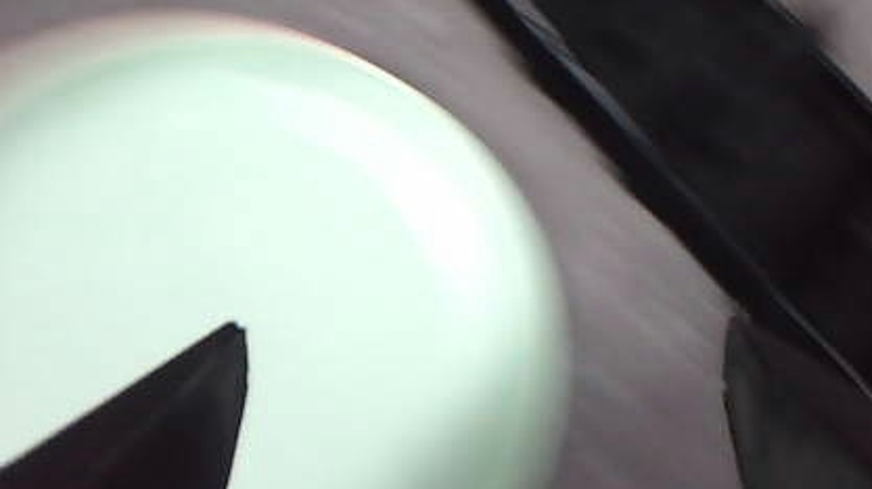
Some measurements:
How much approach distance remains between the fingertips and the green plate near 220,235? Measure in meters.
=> Estimated 0.175 m.
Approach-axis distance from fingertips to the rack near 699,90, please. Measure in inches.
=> 9.9 in in the pointing direction.
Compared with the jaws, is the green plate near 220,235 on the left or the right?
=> From what I can see, left.
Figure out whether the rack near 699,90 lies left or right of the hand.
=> The rack near 699,90? right.
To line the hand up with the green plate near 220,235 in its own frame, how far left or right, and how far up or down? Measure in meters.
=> Move the gripper 0.088 m to the left and 0.075 m down.
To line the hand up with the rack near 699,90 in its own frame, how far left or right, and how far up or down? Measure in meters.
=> The in-plane displacement from the gripper axis to the rack near 699,90 amounts to 0.085 m to the right and 0.050 m down.
